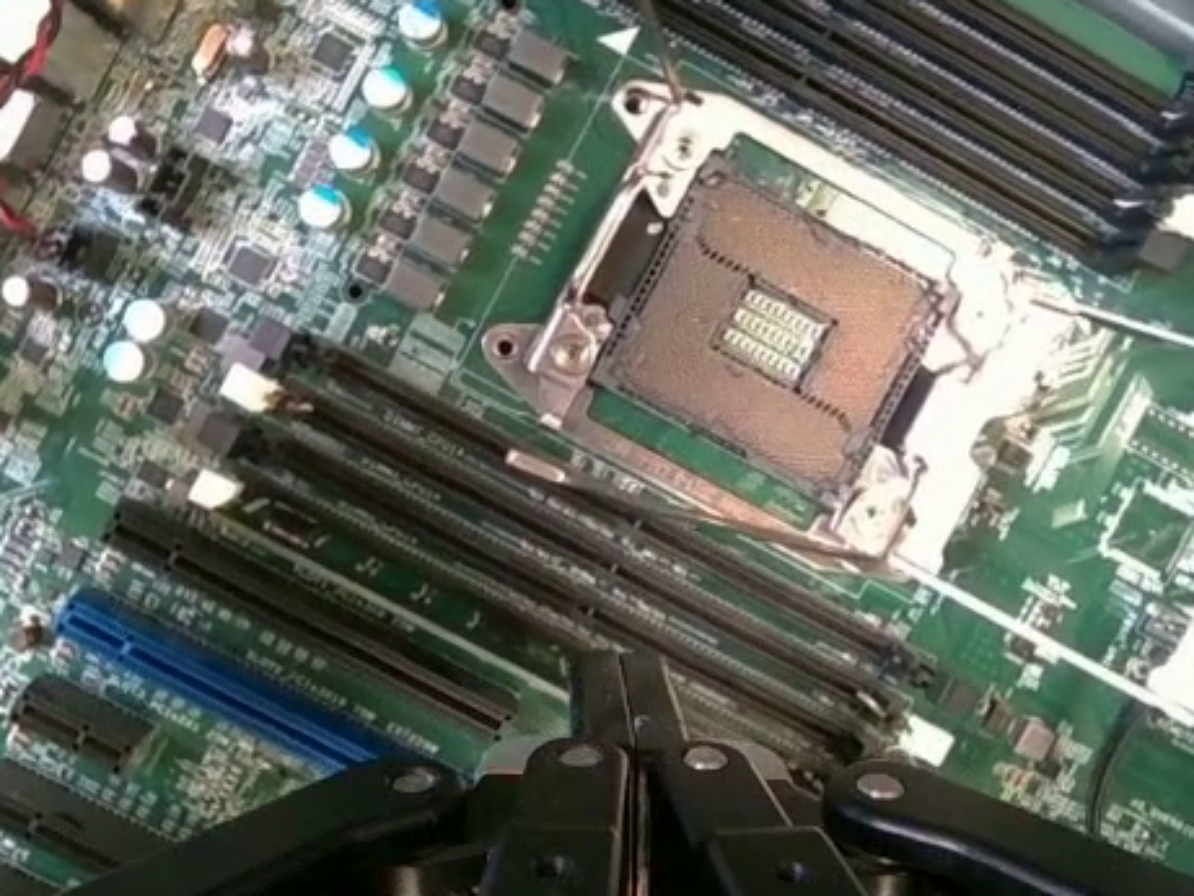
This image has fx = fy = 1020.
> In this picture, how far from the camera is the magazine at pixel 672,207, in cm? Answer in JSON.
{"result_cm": null}
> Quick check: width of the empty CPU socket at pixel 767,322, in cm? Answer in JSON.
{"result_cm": 5.8}
